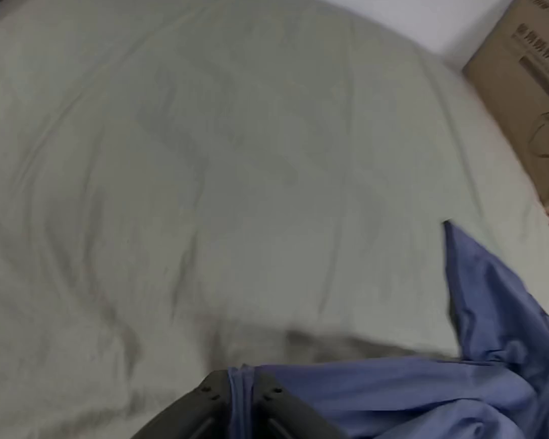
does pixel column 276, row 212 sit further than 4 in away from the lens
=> Yes.
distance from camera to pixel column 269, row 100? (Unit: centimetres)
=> ~30 cm.
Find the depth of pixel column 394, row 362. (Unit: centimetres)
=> ~17 cm.
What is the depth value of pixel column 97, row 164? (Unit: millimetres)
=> ~196 mm.
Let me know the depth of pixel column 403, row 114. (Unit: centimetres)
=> ~40 cm.
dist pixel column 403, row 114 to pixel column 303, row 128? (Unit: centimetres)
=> ~21 cm.
